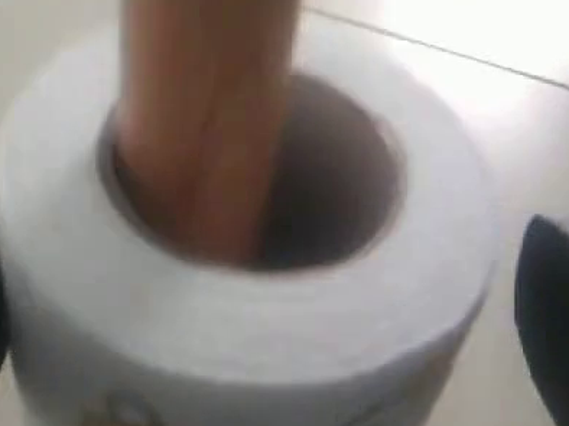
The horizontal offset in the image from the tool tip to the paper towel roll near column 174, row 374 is 1.2 centimetres to the left.
